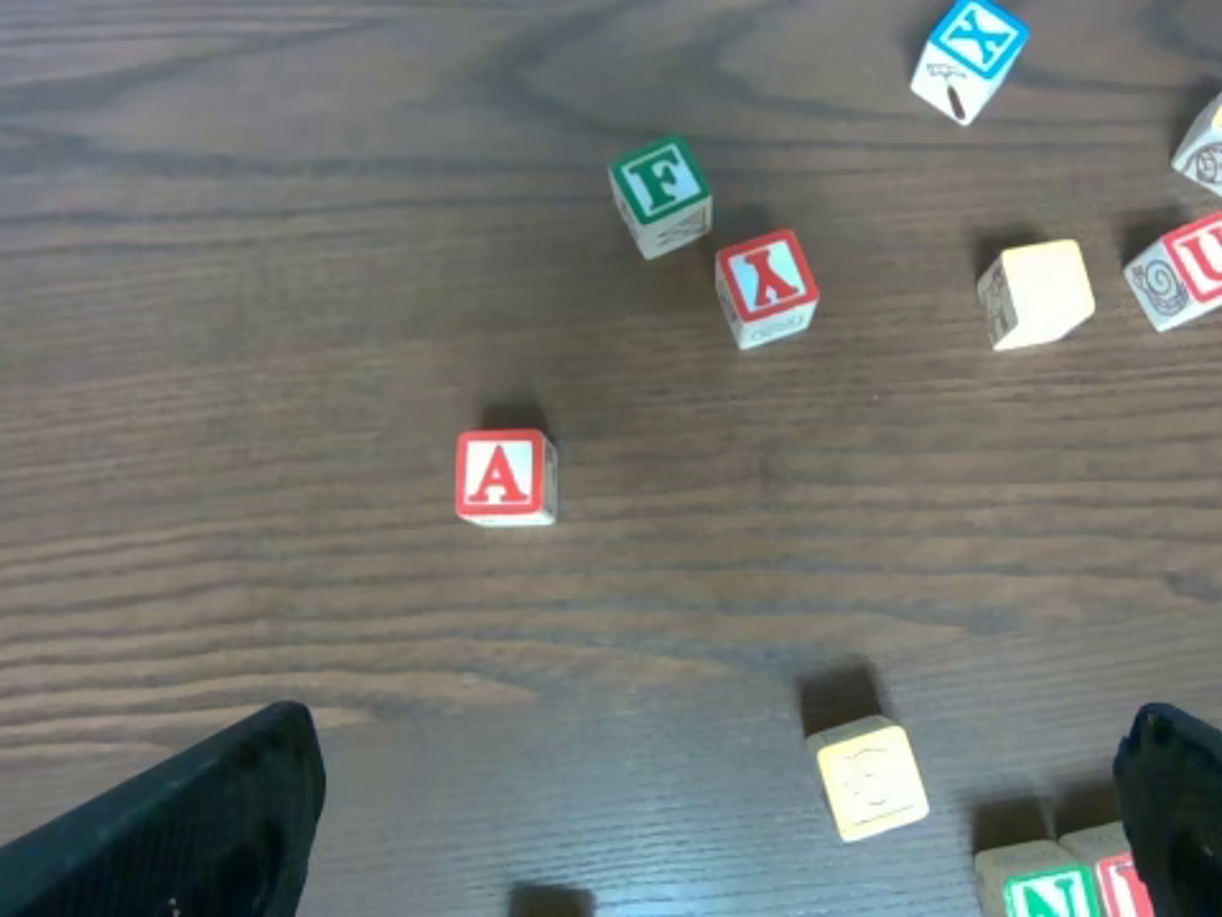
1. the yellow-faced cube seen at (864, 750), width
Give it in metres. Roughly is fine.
around 0.03 metres
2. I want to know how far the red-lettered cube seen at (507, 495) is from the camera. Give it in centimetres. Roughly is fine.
around 29 centimetres
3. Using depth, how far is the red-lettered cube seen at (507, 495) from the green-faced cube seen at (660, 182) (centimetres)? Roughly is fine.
around 13 centimetres
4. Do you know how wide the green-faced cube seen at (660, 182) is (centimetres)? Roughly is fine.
around 3 centimetres
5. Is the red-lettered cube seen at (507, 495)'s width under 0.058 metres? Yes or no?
yes
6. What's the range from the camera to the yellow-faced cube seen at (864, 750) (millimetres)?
around 272 millimetres
